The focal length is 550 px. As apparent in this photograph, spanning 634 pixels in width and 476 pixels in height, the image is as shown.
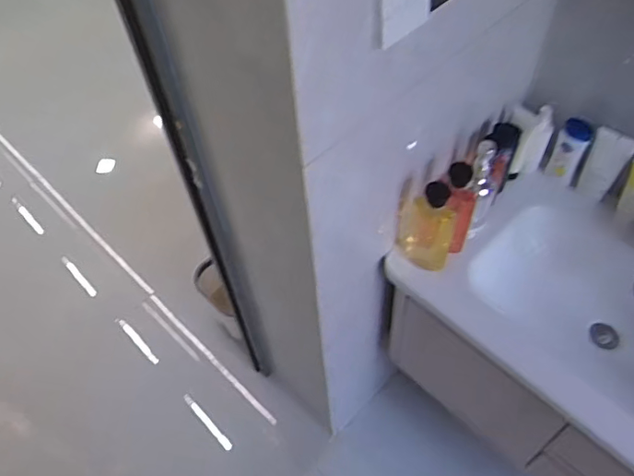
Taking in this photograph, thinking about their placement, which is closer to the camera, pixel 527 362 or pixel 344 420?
pixel 527 362

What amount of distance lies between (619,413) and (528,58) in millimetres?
820

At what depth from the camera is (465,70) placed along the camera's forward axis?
3.055 ft

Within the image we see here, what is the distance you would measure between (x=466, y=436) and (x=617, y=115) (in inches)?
41.79

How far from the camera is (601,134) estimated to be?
111.8 cm

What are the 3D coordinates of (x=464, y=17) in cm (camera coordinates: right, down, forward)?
(21.4, -31.9, 79.3)

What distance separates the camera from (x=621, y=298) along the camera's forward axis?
1.181m

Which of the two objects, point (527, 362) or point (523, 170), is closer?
point (523, 170)

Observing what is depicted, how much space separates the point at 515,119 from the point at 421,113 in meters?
0.369

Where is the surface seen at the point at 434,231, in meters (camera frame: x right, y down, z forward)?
(0.210, -0.012, 0.982)

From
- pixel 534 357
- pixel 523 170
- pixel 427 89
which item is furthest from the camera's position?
pixel 534 357

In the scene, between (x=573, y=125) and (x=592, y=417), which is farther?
(x=592, y=417)

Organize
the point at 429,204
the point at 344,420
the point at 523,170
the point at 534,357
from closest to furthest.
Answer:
the point at 429,204
the point at 523,170
the point at 534,357
the point at 344,420

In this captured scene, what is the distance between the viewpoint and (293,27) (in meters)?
0.553

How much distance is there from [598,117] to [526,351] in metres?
0.643

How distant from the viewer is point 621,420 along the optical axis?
1246 millimetres

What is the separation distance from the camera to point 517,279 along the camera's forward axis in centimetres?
143.9

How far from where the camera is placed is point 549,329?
139.6cm

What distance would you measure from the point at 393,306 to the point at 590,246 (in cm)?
47.6

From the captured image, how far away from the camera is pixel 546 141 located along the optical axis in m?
1.204

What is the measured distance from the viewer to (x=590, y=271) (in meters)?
1.266

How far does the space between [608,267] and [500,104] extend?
0.443m

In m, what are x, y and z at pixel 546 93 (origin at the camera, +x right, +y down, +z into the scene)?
(0.514, -0.322, 1.221)
